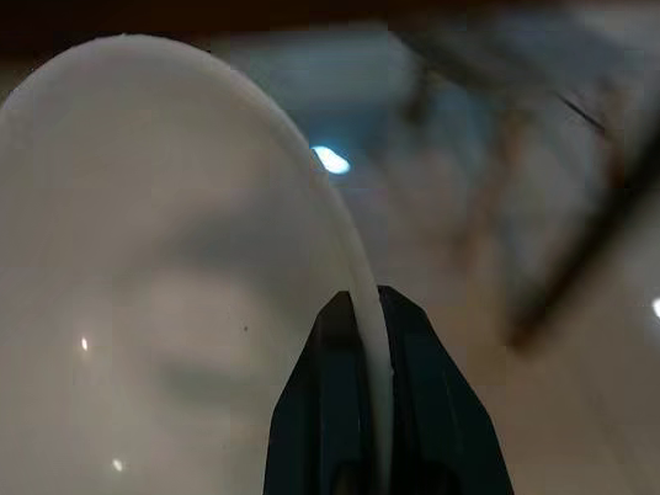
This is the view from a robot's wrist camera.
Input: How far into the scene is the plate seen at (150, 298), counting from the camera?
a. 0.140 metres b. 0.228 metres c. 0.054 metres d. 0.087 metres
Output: a.
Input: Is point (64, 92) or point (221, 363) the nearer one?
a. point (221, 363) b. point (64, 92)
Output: b.
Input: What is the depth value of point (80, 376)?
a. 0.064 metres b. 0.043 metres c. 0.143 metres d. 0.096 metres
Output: c.
